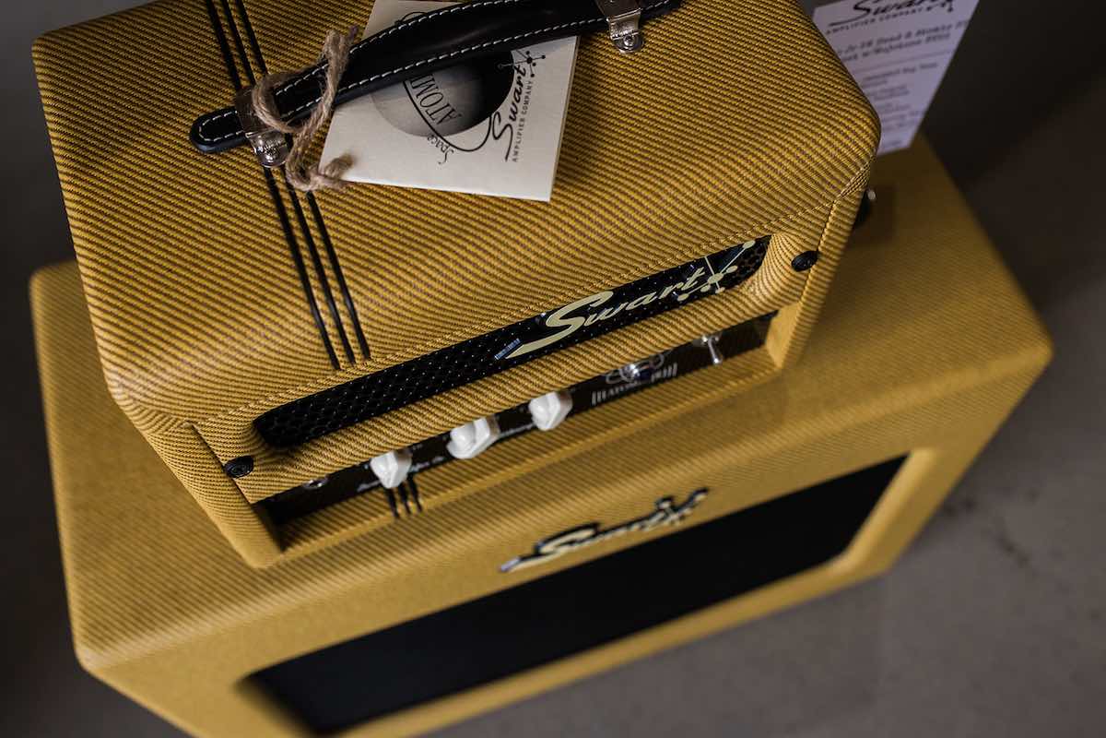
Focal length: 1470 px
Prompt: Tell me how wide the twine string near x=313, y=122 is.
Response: 3.6 centimetres

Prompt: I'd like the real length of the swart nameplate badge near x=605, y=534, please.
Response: 14.6 centimetres

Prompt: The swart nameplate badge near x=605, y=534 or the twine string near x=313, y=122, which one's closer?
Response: The twine string

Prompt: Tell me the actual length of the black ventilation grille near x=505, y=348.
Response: 28.0 centimetres

